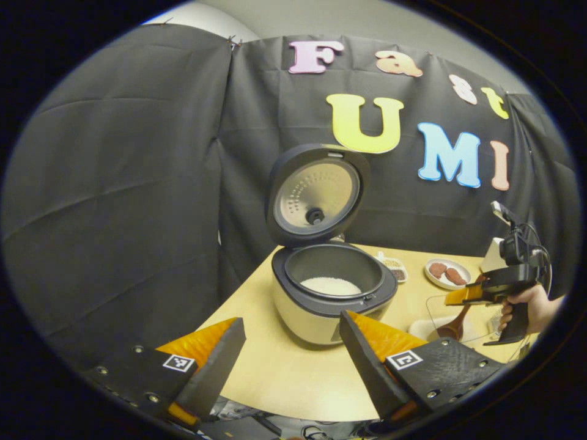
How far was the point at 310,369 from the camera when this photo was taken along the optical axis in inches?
11.27

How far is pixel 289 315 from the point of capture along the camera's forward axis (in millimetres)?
342

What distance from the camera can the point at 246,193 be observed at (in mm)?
1004

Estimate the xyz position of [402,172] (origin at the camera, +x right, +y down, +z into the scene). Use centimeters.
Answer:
(50.6, -25.6, 78.2)

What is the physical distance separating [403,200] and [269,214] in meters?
0.70

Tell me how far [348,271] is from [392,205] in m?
0.52

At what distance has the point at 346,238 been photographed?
0.94 metres

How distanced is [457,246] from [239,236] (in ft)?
4.08

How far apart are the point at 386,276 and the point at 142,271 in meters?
0.85

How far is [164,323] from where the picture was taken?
645mm

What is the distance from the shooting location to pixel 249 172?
3.188 ft

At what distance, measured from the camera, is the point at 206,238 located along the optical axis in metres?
0.93

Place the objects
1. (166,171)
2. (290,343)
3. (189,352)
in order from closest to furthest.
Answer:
(189,352)
(290,343)
(166,171)

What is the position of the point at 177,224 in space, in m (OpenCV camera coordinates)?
(-0.515, 0.020, 0.760)

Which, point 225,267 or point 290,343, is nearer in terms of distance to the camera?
point 290,343

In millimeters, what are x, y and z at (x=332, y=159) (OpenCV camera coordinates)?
(80, -140, 374)

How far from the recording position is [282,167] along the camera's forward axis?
353mm

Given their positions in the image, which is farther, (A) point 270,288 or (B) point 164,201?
(B) point 164,201

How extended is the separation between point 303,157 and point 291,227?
0.20m

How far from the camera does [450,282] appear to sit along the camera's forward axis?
1.772ft

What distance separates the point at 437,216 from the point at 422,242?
16.9cm

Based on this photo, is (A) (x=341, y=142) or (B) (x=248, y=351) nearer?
(B) (x=248, y=351)

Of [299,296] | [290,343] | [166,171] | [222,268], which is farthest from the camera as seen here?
[222,268]
